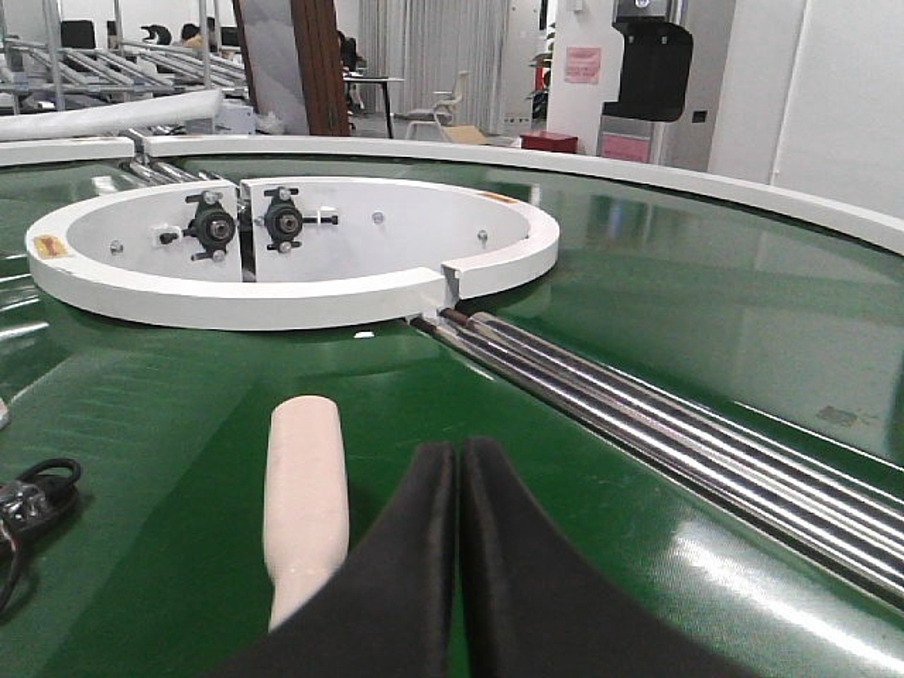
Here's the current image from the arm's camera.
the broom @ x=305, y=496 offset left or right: left by 6.7 cm
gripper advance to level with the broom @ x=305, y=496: 17.1 cm
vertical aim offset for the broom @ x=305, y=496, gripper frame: down by 12.5 cm
